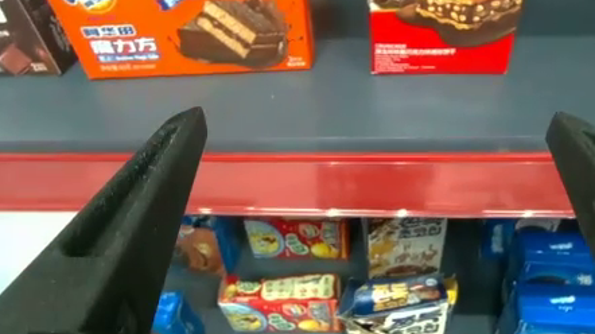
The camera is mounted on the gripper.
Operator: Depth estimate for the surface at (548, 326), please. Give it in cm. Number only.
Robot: 45.5
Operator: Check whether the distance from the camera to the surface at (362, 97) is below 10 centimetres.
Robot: Nope
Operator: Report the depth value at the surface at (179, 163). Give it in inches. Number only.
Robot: 4.3
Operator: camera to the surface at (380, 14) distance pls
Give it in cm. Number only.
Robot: 28.1
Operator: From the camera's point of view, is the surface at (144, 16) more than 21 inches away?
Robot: Nope
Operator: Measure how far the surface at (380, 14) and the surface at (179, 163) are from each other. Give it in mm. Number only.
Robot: 215
